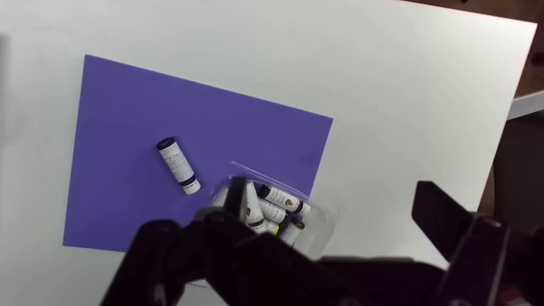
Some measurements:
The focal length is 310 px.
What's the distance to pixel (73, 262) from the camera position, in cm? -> It's about 43.5 cm away.
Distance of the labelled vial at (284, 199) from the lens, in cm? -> 44.7 cm, roughly.
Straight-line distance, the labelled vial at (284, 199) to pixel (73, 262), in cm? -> That's roughly 30.7 cm.
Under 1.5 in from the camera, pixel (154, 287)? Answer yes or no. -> no
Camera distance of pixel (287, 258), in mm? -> Pixel (287, 258) sits about 87 mm away.
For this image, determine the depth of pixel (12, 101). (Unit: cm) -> Close to 35.8 cm.
